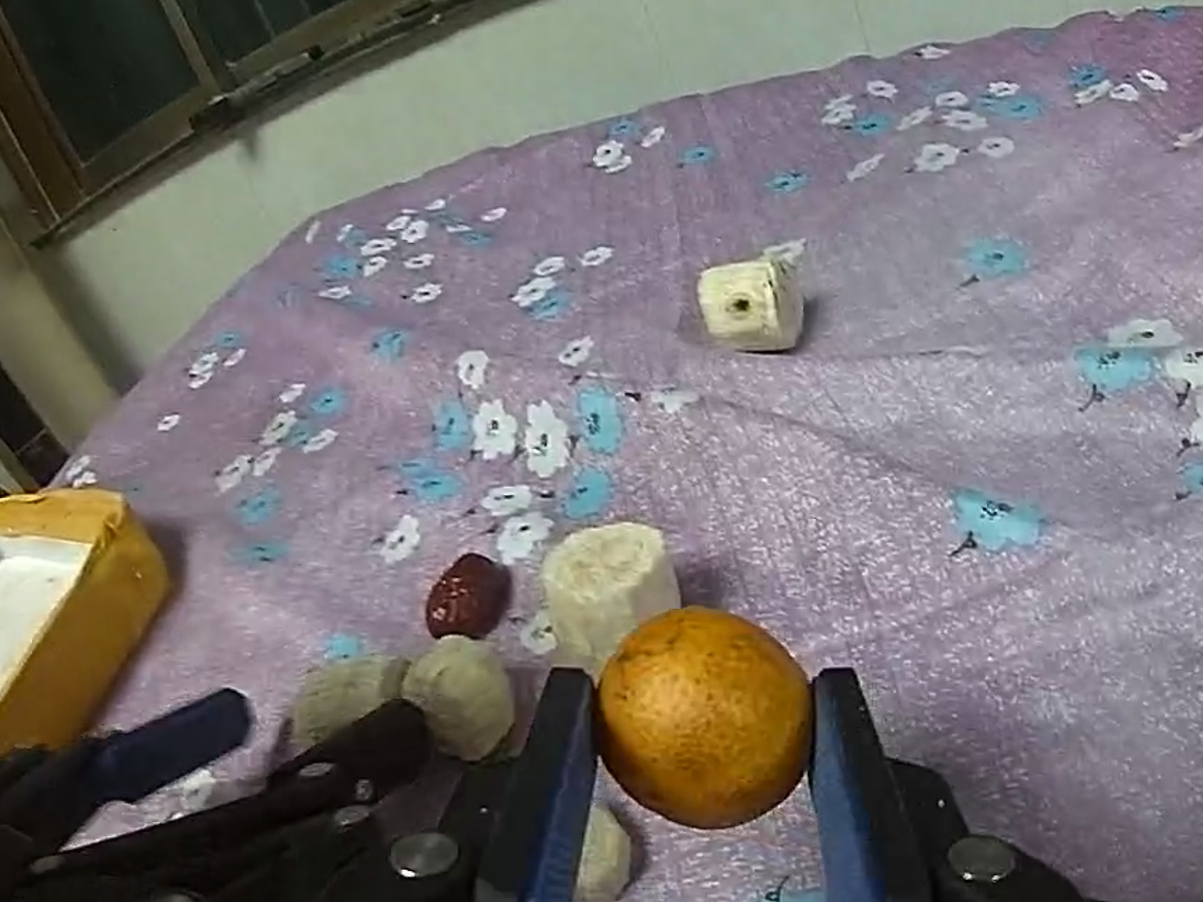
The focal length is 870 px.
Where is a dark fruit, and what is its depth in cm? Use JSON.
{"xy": [467, 602], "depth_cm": 23.5}
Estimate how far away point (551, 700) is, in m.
0.11
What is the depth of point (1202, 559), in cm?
17.5
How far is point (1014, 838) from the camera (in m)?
0.15
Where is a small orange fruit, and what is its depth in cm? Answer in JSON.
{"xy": [701, 703], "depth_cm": 10.8}
